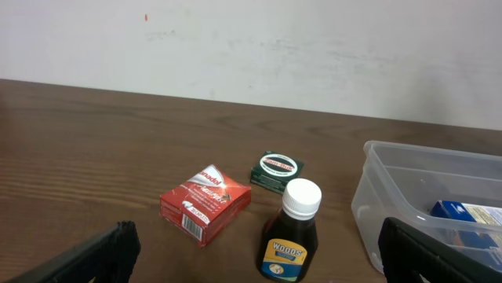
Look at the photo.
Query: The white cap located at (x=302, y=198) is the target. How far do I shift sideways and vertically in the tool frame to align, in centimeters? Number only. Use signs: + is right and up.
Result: [3.9, -5.6]
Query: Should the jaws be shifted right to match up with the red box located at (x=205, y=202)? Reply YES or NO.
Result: NO
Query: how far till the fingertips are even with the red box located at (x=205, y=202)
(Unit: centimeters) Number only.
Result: 15.5
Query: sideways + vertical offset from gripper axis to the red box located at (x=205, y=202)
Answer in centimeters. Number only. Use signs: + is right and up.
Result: [-5.3, -11.4]
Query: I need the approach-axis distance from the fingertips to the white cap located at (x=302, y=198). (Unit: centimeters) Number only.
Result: 9.1
